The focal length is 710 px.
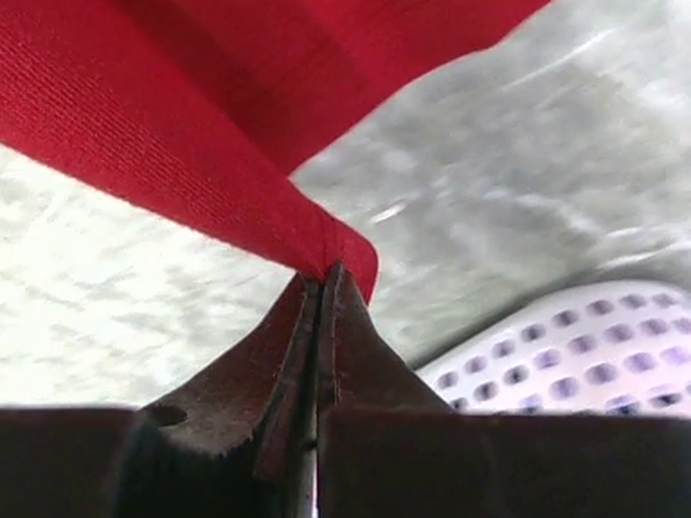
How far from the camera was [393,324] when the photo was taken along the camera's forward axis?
0.25 m

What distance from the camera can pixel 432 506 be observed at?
32 mm

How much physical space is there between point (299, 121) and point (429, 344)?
11.6 centimetres

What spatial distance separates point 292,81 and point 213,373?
9.1 centimetres

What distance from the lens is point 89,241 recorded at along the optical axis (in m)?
0.19

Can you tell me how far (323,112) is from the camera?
0.17 m

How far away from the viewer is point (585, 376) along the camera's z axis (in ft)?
0.69

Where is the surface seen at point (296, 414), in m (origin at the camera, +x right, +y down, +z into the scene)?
(-0.005, 0.017, 0.077)

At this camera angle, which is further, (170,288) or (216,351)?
(216,351)

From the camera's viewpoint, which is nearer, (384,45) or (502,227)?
(384,45)

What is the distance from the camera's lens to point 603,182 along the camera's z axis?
210 mm

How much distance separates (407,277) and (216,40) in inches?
4.14

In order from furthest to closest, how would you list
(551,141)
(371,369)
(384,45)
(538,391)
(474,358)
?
(474,358) → (538,391) → (551,141) → (384,45) → (371,369)

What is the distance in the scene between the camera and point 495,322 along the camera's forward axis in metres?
0.26

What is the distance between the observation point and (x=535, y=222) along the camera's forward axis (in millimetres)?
219

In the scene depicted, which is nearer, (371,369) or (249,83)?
(371,369)

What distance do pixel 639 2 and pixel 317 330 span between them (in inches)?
4.62

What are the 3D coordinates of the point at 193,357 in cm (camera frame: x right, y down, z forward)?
(-5.1, 3.2, 24.0)

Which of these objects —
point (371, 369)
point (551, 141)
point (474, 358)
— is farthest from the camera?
point (474, 358)

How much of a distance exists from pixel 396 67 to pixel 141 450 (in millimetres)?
143

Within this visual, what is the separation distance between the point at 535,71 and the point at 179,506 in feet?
0.51

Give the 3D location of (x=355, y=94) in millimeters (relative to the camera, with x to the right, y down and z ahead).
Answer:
(2, -40, 170)

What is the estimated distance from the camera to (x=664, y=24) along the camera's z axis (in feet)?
0.56
